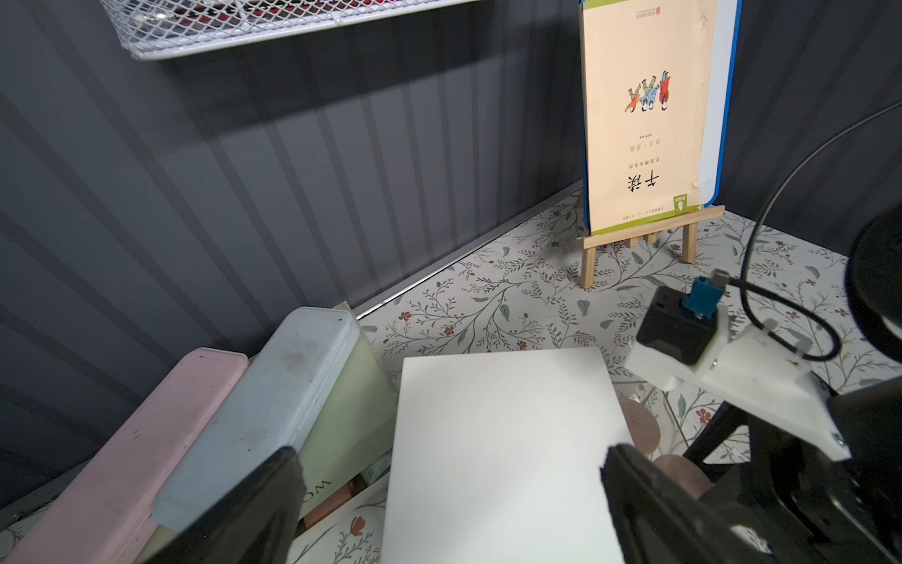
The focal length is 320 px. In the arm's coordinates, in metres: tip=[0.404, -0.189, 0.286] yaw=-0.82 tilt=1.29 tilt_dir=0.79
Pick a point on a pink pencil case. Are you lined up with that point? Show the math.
Pink pencil case: pixel (95, 527)
Going straight down, the gripper lands at: (480, 548)
Offset right in the picture ≈ -0.287 m
Offset up in the picture ≈ 0.020 m
Picture right, in the arm's axes = (cos(yaw), sin(yaw)) = (cos(-0.82), sin(-0.82)) = (0.682, -0.731)
Picture up, in the arm's axes = (-sin(yaw), cos(yaw)) = (0.731, 0.682)
Move = offset right × picture right + offset up × picture up = -0.287 × (0.682, -0.731) + 0.020 × (0.731, 0.682) = (-0.181, 0.223) m
New position = tip + move = (0.404, -0.189) + (-0.181, 0.223) = (0.223, 0.034) m
Distance to move = √((-0.181)² + 0.223²) = 0.287 m
Lined up (within 0.02 m)? 0.287 ≥ 0.02, so no
